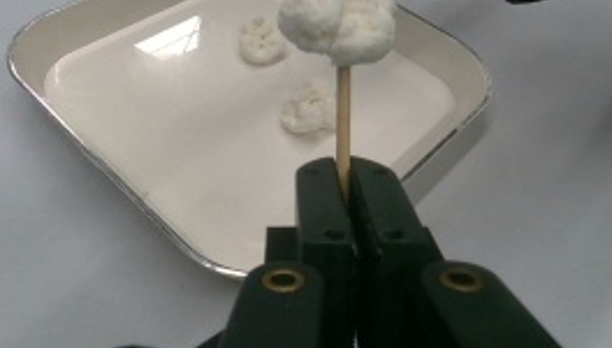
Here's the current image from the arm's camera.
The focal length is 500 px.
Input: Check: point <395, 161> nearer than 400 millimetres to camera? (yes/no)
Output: yes
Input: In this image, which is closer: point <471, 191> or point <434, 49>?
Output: point <471, 191>
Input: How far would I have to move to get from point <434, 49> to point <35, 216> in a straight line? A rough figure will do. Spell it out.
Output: one hundred seventy-five millimetres
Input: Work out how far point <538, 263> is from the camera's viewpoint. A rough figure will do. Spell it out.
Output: one hundred seventy-nine millimetres
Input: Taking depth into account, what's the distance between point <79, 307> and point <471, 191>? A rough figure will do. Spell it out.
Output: one hundred forty-three millimetres
